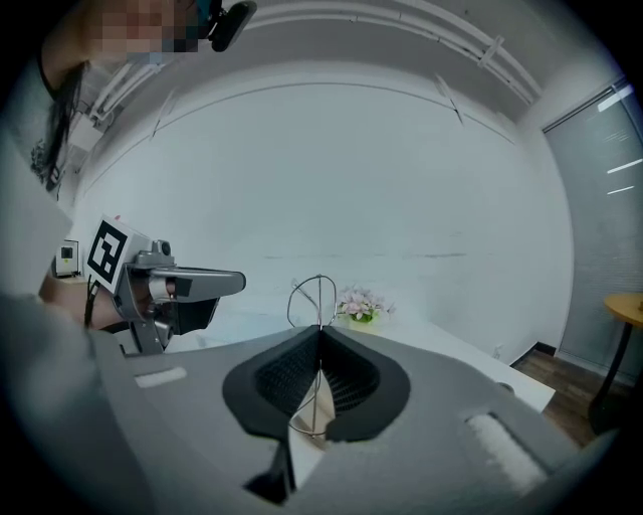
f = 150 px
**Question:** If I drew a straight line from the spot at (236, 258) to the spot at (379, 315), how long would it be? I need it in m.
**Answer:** about 0.630 m

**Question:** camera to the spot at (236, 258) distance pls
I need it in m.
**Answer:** about 0.636 m

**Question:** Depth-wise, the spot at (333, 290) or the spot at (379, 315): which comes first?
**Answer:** the spot at (379, 315)

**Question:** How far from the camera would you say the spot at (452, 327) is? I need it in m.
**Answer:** about 0.591 m

